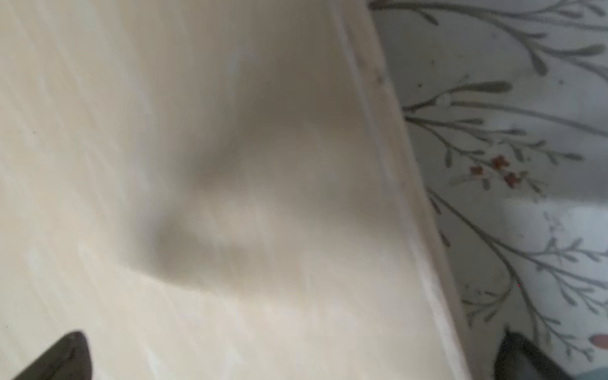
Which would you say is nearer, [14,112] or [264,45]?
[264,45]

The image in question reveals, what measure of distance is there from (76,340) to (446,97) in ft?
0.33

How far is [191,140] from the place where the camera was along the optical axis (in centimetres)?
8.1

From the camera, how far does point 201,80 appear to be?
73 mm

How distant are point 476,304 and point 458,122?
0.189 feet

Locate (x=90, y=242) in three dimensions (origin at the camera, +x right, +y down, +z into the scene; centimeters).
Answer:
(-5.6, 1.2, 11.2)

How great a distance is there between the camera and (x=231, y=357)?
0.362 feet

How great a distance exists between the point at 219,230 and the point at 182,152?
17mm

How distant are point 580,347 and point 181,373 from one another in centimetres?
11.5

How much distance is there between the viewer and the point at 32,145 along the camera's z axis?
10.3 centimetres

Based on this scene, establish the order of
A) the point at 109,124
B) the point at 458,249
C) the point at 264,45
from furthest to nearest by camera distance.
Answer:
the point at 458,249 > the point at 109,124 > the point at 264,45

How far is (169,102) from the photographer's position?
7.8 centimetres

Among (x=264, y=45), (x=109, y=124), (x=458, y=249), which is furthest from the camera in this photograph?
(x=458, y=249)

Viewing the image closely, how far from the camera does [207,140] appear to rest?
0.08 m

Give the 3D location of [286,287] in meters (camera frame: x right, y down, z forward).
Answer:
(-0.004, 0.018, 0.090)

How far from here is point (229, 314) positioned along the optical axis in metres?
0.10

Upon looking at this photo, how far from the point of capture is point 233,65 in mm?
68

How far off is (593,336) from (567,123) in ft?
0.21

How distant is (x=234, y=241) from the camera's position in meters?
0.09

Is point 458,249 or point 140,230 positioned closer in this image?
point 140,230

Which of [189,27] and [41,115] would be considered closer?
[189,27]

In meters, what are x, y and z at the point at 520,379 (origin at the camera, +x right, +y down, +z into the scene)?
(0.046, 0.037, 0.099)
